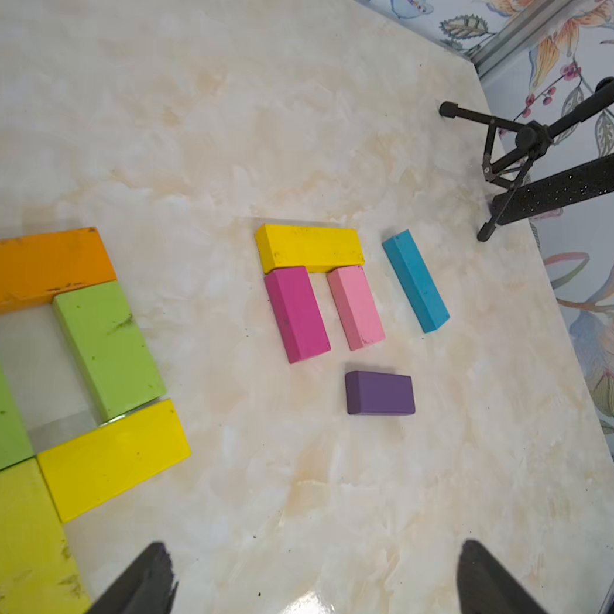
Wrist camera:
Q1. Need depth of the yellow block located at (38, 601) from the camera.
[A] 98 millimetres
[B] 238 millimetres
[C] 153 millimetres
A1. [C] 153 millimetres

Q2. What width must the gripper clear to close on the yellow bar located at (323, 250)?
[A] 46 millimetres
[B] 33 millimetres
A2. [B] 33 millimetres

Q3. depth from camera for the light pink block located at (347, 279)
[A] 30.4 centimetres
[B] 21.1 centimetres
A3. [A] 30.4 centimetres

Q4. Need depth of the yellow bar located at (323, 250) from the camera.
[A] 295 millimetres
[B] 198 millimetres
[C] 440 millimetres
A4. [A] 295 millimetres

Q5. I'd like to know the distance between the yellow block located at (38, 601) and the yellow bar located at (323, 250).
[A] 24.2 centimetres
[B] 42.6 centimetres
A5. [A] 24.2 centimetres

